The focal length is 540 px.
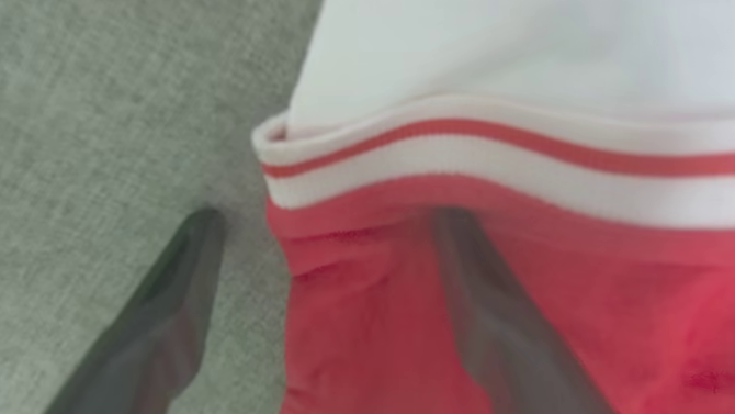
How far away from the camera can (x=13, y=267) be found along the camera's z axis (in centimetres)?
8.5

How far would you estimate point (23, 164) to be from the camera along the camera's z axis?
7.9 cm

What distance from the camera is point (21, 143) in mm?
79

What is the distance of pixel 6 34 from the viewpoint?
0.241ft

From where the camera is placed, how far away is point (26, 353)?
0.093 m
